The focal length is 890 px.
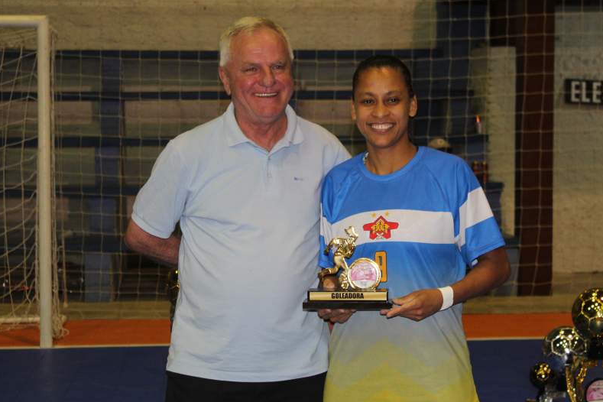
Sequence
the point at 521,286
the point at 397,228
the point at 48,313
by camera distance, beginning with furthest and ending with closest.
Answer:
the point at 521,286 > the point at 48,313 > the point at 397,228

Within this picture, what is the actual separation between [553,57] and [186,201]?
681cm

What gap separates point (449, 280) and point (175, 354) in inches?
31.3

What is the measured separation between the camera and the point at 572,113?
10.1 meters

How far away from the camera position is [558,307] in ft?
25.2

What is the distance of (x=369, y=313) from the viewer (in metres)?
2.28

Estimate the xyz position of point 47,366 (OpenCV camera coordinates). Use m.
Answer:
(-1.60, 1.04, 5.63)

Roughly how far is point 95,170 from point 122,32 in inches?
61.6

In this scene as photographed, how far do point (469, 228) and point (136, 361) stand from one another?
12.9 ft

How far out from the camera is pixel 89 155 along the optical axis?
30.7 feet

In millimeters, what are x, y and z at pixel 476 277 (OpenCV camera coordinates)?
(437, 192, 2233)

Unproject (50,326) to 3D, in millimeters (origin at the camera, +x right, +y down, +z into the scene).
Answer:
(-1742, 874, 6204)

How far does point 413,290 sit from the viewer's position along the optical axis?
222 cm

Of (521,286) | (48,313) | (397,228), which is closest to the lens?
(397,228)

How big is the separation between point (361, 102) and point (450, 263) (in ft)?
1.56

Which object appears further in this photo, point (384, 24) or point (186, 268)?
point (384, 24)

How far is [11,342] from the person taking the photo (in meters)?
6.38

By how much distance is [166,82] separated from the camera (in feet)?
31.3

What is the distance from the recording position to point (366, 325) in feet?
7.46

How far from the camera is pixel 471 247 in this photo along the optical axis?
2243mm

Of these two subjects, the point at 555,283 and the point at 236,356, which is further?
the point at 555,283

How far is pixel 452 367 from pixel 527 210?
22.0 feet

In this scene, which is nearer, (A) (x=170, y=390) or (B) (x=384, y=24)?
(A) (x=170, y=390)
